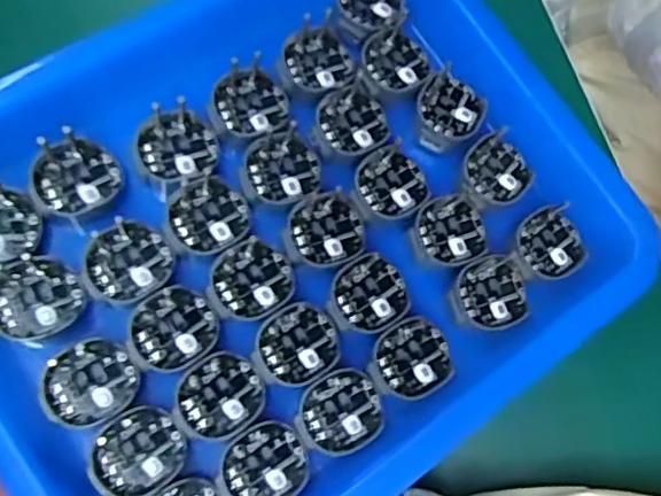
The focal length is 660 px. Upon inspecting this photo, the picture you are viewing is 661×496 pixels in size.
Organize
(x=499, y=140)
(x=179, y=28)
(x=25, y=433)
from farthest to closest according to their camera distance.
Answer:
(x=499, y=140)
(x=179, y=28)
(x=25, y=433)

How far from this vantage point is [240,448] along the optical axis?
0.693 ft

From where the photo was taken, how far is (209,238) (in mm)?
223

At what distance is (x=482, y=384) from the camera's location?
21.8 centimetres

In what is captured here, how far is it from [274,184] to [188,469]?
0.098 meters

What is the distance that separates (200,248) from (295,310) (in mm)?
38

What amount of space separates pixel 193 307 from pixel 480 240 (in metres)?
0.104

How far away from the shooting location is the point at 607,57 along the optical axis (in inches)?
13.09

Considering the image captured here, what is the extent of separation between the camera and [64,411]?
0.205m

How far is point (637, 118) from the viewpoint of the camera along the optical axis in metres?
0.327

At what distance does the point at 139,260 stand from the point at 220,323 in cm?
3.4

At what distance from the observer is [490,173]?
245 mm

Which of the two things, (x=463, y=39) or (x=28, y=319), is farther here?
(x=463, y=39)

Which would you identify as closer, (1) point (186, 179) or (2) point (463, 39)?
(1) point (186, 179)

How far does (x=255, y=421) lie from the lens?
0.698 ft

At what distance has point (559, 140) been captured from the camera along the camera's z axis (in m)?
0.249

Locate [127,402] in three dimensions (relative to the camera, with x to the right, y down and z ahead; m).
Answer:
(-0.064, 0.048, 0.208)

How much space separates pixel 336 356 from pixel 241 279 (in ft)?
0.135

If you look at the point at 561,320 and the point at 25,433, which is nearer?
the point at 25,433

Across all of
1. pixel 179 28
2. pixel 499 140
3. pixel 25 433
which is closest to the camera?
pixel 25 433

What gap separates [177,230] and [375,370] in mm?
82

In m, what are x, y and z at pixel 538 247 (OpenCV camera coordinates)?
(0.076, 0.000, 0.242)

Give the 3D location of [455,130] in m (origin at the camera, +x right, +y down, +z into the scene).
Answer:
(0.046, -0.044, 0.247)
